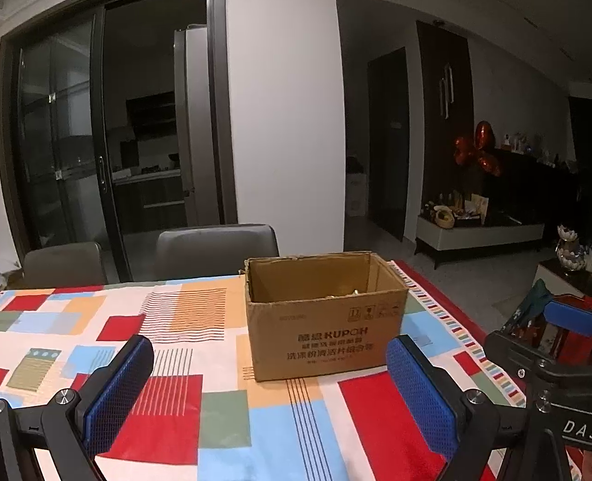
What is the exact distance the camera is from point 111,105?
270.5cm

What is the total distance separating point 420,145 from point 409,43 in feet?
3.484

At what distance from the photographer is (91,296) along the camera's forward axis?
620mm

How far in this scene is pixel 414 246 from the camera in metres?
2.700

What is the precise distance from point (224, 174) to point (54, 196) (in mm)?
1128

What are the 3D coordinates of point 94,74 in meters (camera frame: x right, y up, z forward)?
(-1.091, 0.964, 1.081)

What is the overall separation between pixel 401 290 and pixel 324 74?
1303 mm

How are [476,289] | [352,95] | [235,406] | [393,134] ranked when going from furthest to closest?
[352,95] → [393,134] → [476,289] → [235,406]

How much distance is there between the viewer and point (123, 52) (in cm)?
238.8

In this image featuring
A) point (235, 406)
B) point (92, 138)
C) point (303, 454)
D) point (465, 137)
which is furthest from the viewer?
point (465, 137)

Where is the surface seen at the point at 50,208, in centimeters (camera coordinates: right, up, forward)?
(-152.6, 23.3, 128.0)

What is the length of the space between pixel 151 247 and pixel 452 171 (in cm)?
319.3

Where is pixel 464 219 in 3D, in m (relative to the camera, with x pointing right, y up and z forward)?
(1.507, 0.208, 2.204)

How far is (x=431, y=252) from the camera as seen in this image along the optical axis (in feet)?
8.153

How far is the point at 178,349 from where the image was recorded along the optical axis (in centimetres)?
46.6

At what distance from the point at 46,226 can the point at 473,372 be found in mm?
2160

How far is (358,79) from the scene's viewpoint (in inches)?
125.81

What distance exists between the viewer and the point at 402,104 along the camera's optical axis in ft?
8.407

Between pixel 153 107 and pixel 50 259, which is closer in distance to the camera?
pixel 50 259

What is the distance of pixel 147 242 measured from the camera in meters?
2.899

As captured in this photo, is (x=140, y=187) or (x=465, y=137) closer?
(x=465, y=137)

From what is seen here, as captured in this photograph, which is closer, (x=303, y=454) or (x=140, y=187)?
(x=303, y=454)

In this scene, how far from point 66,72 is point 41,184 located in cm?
72.6
